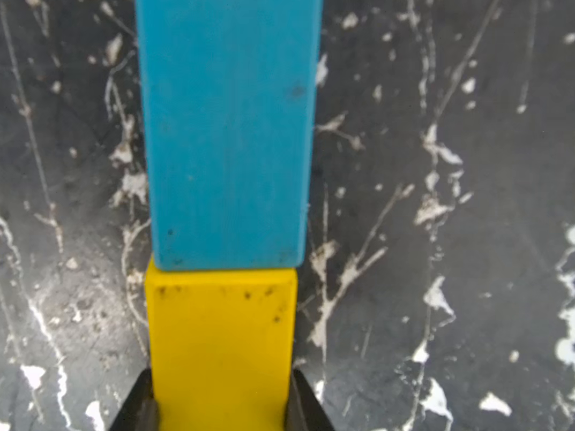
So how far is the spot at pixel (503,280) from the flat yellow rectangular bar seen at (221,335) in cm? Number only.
7.3
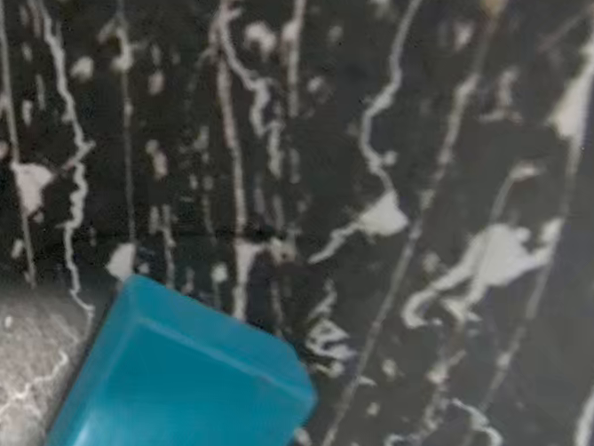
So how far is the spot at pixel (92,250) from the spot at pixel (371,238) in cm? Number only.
4.3
